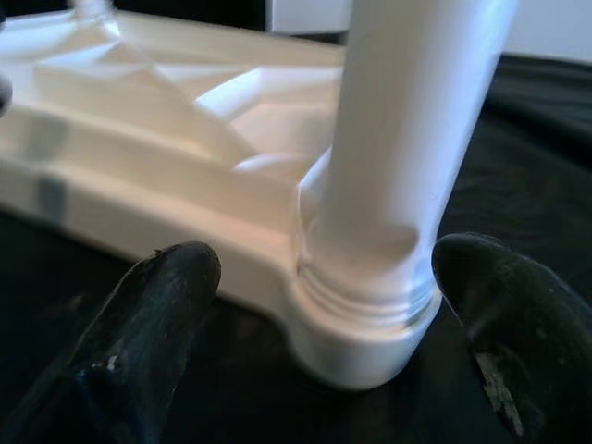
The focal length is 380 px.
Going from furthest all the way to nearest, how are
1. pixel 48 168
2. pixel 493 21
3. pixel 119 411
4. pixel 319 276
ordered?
pixel 48 168 → pixel 319 276 → pixel 493 21 → pixel 119 411

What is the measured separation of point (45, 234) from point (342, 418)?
17.6 centimetres

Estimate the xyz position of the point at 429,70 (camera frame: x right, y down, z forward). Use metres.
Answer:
(0.031, -0.034, 0.087)

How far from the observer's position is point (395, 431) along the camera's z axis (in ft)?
0.422

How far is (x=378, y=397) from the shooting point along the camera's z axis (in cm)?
13.8

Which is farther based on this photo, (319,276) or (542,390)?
(319,276)

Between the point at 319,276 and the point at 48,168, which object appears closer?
the point at 319,276

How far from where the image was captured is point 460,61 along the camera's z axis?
0.283ft

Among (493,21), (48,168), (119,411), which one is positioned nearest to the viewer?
(119,411)

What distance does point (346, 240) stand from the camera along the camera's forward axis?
0.115 metres

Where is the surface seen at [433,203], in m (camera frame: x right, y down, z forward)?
(0.039, -0.004, 0.106)

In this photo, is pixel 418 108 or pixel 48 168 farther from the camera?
pixel 48 168

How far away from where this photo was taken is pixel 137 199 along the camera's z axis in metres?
0.163

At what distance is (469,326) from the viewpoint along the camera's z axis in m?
0.080

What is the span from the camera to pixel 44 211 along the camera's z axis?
0.637ft

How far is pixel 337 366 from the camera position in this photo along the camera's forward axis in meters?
0.131

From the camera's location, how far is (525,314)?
0.067m

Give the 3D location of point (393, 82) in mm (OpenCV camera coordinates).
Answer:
(23, -32, 89)

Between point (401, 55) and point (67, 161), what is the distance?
0.167 metres

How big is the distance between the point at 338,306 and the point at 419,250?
3.2 centimetres

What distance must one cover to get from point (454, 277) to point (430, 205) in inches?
0.99

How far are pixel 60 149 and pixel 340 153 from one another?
15.0cm
